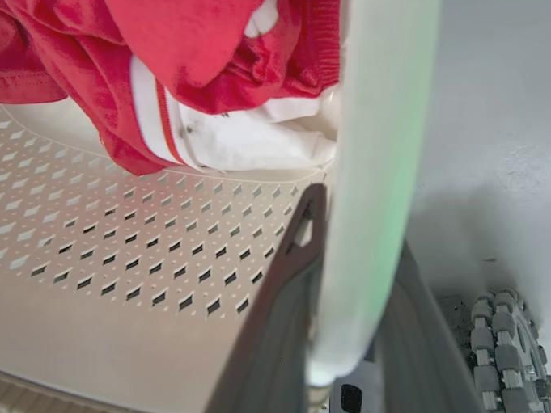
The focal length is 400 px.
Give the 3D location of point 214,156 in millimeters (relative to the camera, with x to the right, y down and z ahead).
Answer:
(-34, -29, 229)

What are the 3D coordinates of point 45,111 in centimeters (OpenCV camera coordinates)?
(-15.2, -6.5, 28.6)

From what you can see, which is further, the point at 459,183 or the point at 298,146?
the point at 459,183

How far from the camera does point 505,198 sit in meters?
0.37

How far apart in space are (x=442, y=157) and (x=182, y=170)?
0.25 metres

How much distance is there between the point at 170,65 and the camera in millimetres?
176

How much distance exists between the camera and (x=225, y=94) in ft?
0.63

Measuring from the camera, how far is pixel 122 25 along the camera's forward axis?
16.9 centimetres

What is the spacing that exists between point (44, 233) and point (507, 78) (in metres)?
0.36

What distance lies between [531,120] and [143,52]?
0.32m

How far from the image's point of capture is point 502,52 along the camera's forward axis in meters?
0.30

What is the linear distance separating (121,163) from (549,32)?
1.090 feet

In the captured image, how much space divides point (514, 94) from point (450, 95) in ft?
0.18

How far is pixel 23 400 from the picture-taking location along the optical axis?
0.15 metres

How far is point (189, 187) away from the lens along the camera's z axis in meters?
0.26

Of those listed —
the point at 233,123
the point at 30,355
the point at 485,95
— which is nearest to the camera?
the point at 30,355

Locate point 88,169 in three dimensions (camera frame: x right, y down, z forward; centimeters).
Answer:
(-12.1, -2.5, 28.0)

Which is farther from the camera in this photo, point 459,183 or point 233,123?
point 459,183

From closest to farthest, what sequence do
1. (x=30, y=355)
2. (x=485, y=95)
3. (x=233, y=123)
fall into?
(x=30, y=355)
(x=233, y=123)
(x=485, y=95)

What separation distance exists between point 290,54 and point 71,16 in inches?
3.76

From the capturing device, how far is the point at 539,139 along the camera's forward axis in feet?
1.08

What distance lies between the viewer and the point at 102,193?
0.27 m

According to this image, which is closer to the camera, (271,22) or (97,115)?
(271,22)
